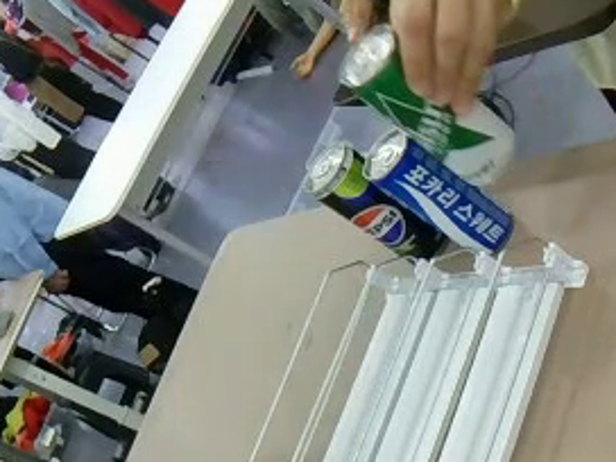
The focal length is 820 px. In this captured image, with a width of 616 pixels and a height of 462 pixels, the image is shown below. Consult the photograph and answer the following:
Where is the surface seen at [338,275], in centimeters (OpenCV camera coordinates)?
(3.3, 4.8, 90.3)

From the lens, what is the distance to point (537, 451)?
1.795ft

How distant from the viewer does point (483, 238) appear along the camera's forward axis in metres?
0.69

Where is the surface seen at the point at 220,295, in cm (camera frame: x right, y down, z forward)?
(-12.1, 8.9, 114.6)

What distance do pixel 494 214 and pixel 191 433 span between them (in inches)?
20.19

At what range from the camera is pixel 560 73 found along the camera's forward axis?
2.30 meters

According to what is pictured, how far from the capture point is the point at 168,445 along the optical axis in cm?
103.9

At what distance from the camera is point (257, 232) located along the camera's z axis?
1.15m

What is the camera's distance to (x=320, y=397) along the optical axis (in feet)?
2.63

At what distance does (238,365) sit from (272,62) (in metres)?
3.62

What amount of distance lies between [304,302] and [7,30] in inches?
150.63

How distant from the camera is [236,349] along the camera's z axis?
1017 mm

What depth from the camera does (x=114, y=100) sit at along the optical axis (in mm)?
4355

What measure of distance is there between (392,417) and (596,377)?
0.662 feet

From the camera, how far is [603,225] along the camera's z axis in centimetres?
61.0

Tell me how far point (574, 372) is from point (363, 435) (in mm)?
218

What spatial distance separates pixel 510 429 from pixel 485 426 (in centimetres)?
2.5

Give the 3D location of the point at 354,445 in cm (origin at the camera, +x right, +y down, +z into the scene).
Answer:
(4.1, 18.7, 70.7)
